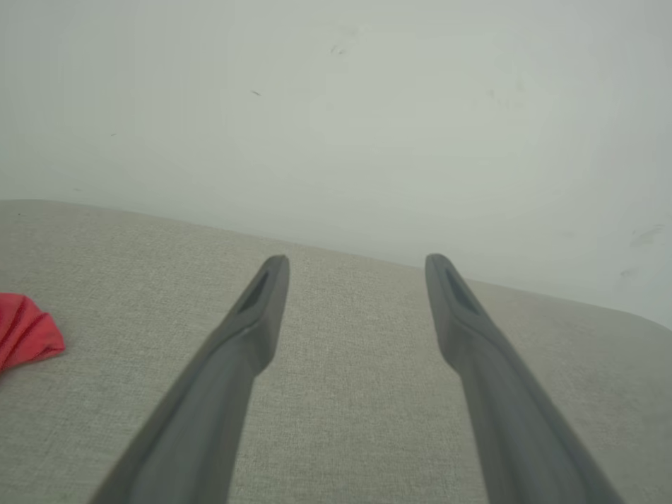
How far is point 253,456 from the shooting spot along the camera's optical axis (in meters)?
0.23

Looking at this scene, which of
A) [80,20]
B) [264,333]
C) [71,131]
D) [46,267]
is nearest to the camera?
[264,333]

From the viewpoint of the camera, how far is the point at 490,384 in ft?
0.21

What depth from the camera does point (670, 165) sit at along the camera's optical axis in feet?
1.98

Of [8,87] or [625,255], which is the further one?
[625,255]

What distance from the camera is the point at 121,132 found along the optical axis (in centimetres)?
56.5

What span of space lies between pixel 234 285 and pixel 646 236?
83.8 cm

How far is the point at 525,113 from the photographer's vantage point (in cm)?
55.5

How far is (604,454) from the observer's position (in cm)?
28.0

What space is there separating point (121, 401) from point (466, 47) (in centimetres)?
59.9

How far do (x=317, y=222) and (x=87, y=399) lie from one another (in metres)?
0.45

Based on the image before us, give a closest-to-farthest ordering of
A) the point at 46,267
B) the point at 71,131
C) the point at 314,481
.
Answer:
the point at 314,481
the point at 46,267
the point at 71,131

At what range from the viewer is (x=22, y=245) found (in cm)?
35.6

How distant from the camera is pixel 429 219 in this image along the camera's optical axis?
2.125 ft

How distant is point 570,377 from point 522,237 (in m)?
0.38

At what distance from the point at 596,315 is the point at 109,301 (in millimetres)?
642

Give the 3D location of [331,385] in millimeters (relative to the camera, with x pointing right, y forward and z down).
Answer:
(-4, 284, 107)

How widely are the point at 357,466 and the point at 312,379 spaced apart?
0.241 feet

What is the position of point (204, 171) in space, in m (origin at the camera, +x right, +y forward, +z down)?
(-0.218, 0.596, -0.135)

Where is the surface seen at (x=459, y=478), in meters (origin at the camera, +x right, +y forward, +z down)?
(0.087, 0.241, 0.161)

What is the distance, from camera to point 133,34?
0.50m

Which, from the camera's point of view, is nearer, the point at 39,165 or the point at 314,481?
the point at 314,481

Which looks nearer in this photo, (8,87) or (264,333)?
(264,333)
